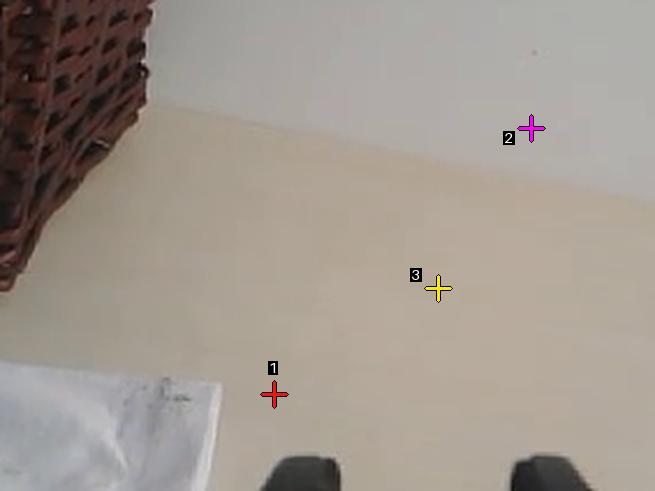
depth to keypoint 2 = 66 cm
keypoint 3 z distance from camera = 55 cm
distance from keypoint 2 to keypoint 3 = 16 cm
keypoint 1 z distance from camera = 46 cm
